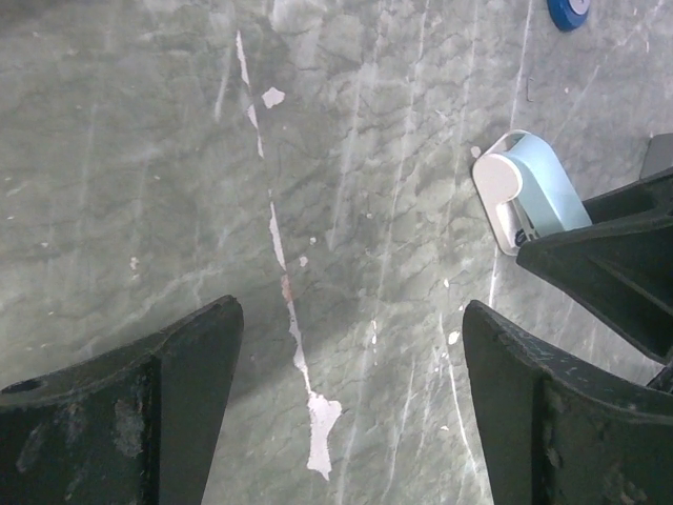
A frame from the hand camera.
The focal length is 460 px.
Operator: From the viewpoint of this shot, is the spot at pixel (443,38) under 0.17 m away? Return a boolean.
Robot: false
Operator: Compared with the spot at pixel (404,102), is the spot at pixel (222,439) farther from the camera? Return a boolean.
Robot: false
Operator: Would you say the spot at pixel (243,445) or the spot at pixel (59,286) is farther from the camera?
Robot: The spot at pixel (243,445) is more distant.
